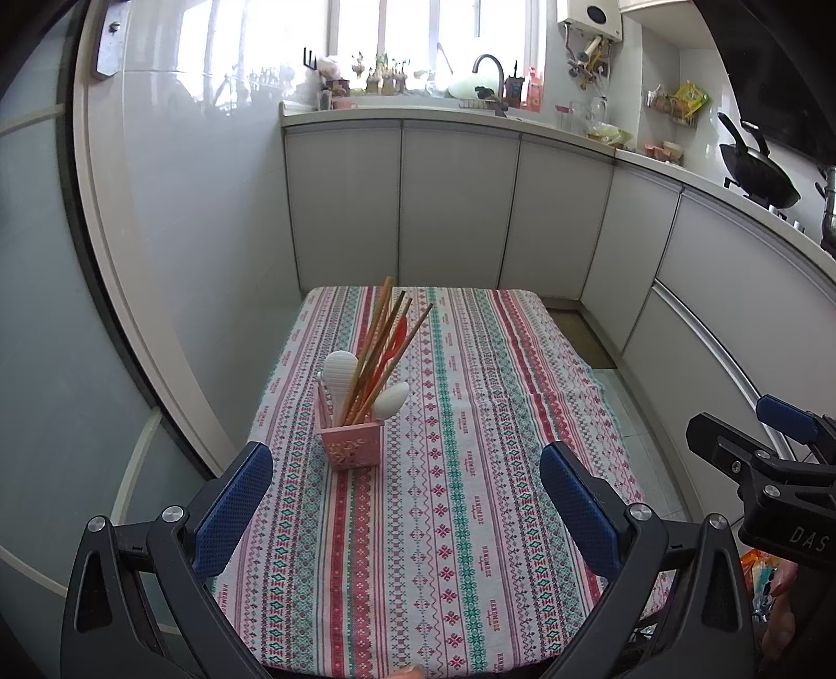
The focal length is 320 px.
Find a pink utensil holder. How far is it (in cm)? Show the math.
Pixel: (349, 446)
Edge pixels: (315, 428), (382, 428)
Size in the image = 382 - 315 = 67 px
Physical size: about 7.6 cm
Depth = focal length * physical size / size in the image = 320 * 7.6 / 67 = 36.3 cm
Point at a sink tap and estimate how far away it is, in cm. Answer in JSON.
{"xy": [500, 97], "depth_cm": 105.5}
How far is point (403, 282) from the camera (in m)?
1.233
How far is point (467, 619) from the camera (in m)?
0.258
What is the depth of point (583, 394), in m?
0.518
